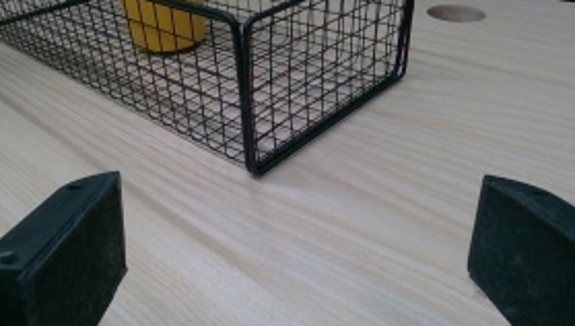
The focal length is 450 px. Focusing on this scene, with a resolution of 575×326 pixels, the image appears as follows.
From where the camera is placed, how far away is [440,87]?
11.62 inches

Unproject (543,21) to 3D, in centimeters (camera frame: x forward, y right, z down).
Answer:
(39.0, 21.3, -11.8)

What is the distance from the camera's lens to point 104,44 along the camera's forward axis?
36.5 cm

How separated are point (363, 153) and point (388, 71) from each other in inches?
3.84

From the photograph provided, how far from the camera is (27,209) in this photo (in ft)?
0.67

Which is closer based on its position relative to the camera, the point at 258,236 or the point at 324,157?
the point at 258,236

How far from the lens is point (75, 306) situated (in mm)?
70

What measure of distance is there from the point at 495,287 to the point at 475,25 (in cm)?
34.9

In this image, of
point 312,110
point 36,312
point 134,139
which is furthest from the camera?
point 312,110

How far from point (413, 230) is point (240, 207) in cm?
7.5

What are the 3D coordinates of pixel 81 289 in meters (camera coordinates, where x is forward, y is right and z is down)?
(0.072, -0.034, 0.021)

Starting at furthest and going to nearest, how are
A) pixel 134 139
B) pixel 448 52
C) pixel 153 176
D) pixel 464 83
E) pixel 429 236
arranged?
pixel 448 52
pixel 464 83
pixel 134 139
pixel 153 176
pixel 429 236

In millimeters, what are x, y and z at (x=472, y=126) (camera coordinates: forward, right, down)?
(257, 102, -20)

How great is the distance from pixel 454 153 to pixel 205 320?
15.2 centimetres

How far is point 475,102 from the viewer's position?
0.917 ft

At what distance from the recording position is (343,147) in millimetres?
242

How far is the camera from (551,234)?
72mm

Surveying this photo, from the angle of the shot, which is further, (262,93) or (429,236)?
(262,93)

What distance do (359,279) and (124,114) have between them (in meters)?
0.18

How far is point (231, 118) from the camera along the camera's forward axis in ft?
0.86

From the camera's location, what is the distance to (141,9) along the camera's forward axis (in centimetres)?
32.0

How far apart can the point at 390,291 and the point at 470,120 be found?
136 mm

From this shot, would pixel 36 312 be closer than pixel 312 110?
Yes
